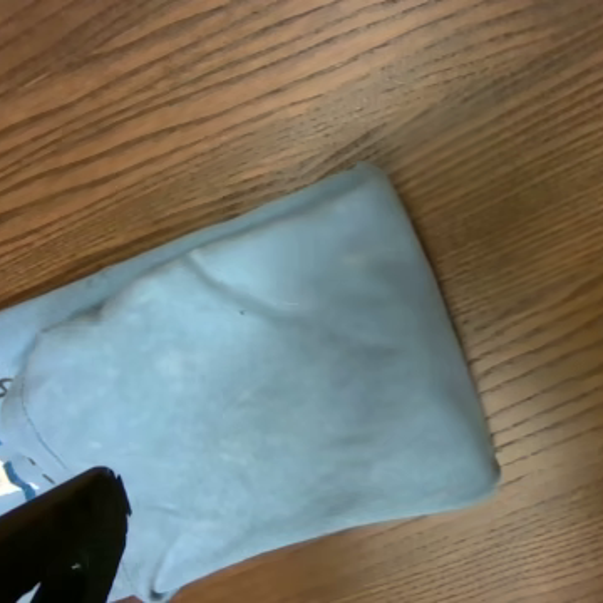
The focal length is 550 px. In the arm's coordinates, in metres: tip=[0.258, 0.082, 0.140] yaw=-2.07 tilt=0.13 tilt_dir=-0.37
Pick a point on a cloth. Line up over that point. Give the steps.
Cloth: pixel (240, 369)
Going straight down, the gripper lands at: (385, 292)
Error right in the picture ≈ -0.058 m
Error up in the picture ≈ -0.029 m
Picture right, in the arm's axes = (cos(yaw), sin(yaw)) = (cos(-2.07), sin(-2.07)) = (-0.479, -0.878)
Picture up, in the arm's axes = (-sin(yaw), cos(yaw)) = (0.878, -0.479)
Move = error right × picture right + error up × picture up = -0.058 × (-0.479, -0.878) + (-0.029) × (0.878, -0.479) = (0.002, 0.065) m
New position = tip + move = (0.258, 0.082) + (0.002, 0.065) = (0.260, 0.147) m
Distance to move = √(0.002² + 0.065²) = 0.065 m
Already lined up (within 0.02 m)? 0.065 ≥ 0.02, so no
